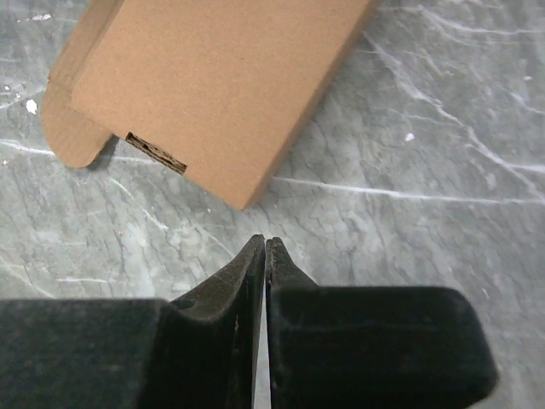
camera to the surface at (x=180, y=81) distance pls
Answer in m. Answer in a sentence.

In this image, the depth of the surface at (x=180, y=81) is roughly 0.144 m.

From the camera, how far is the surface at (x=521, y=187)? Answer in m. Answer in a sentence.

The surface at (x=521, y=187) is at a depth of 0.194 m.

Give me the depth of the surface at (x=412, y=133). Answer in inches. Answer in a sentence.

The surface at (x=412, y=133) appears at a camera distance of 7.6 in.

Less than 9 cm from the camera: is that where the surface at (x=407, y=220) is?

nope

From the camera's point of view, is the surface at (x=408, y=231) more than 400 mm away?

nope

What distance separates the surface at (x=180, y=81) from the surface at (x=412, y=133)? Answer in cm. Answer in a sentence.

The surface at (x=180, y=81) and the surface at (x=412, y=133) are 13.1 cm apart.

